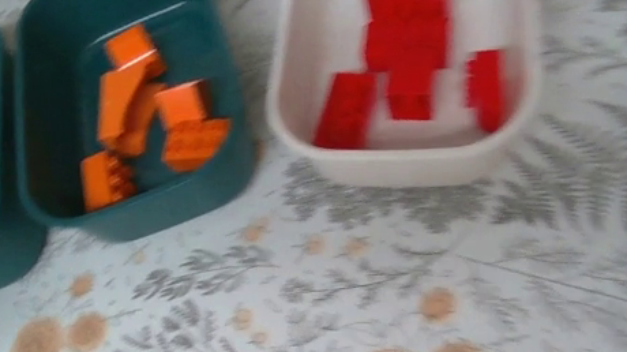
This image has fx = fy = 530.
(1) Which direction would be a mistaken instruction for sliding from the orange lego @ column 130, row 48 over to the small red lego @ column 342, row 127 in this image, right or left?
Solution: left
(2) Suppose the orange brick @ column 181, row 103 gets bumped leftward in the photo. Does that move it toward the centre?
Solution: no
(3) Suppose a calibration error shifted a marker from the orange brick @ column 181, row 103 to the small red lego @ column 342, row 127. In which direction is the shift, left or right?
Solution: right
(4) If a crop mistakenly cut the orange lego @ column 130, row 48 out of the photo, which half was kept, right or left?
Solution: right
